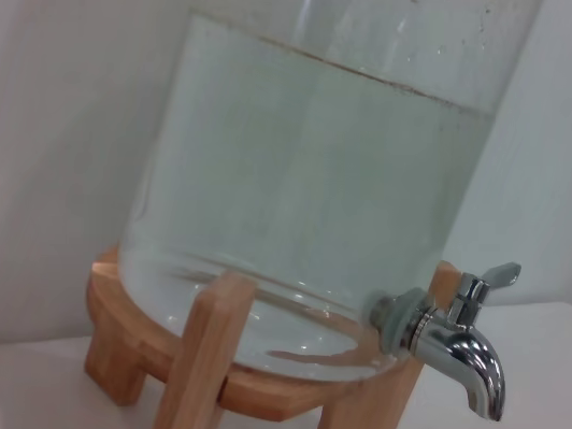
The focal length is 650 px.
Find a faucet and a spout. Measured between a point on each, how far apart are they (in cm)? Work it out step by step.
Faucet: pixel (442, 338), depth ≈ 27.1 cm
Spout: pixel (463, 355), depth ≈ 26.6 cm
Offset in the image plane ≈ 1.0 cm
Depth offset = 27.1 − 26.6 = 0.5 cm
Total distance = √(offset in the image plane² + depth offset²) = √(1.0² + 0.5²) = 1.1 cm
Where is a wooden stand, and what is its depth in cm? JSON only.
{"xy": [131, 348], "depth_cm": 25.4}
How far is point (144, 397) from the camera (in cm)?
38.9
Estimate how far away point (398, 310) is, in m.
0.28
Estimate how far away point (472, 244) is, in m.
0.69
